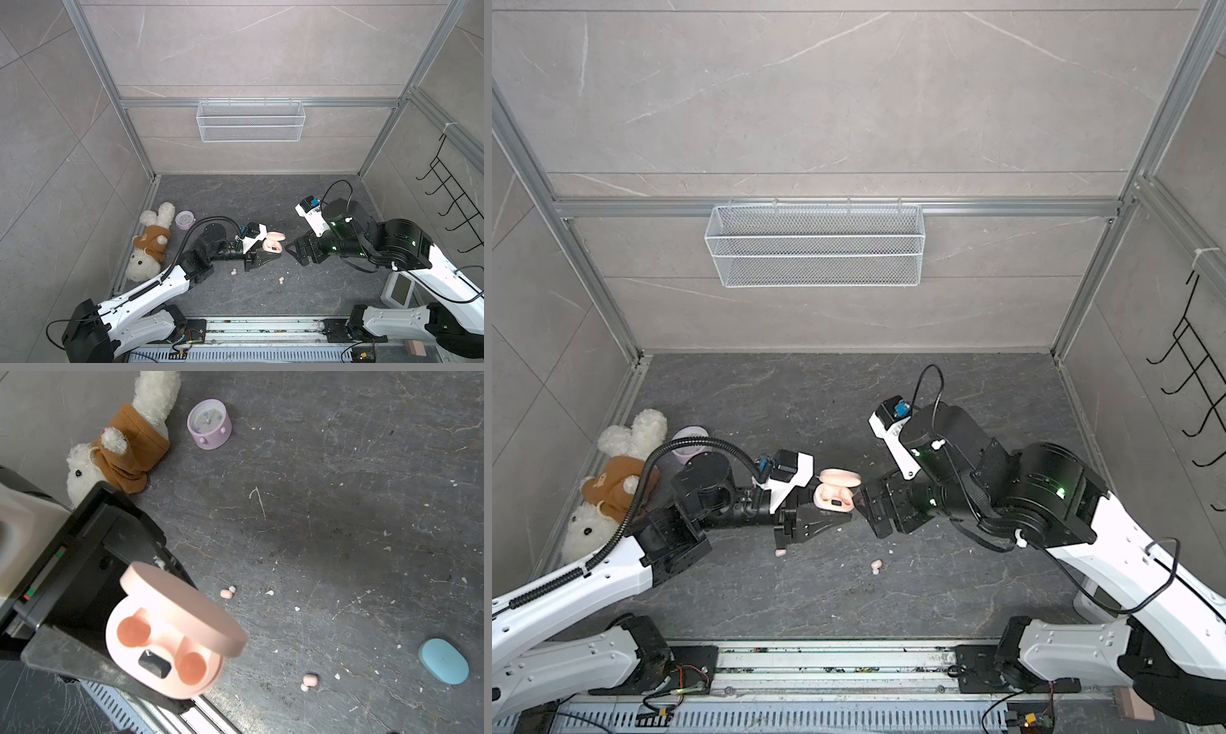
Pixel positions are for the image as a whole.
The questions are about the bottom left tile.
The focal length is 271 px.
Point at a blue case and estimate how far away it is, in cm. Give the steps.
Position in the image: (443, 660)
Edges: (433, 674), (455, 649)
Apparent span = √((455 − 433)² + (674 − 649)²) = 33 px
Real span ≈ 4.3 cm
Depth = focal length × real span ÷ apparent span = 271 × 4.3 ÷ 33 = 35.3 cm
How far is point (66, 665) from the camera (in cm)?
13.0
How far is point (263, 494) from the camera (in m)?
0.50
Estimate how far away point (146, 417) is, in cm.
49.6
